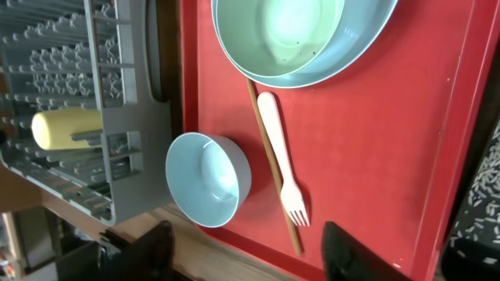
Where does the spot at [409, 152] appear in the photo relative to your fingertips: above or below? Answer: above
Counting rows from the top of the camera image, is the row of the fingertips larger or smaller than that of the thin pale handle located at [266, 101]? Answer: larger
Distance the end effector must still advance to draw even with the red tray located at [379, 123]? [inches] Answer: 5.6
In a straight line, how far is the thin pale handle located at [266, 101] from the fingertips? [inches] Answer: 7.9
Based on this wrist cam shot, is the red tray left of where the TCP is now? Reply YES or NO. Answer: NO
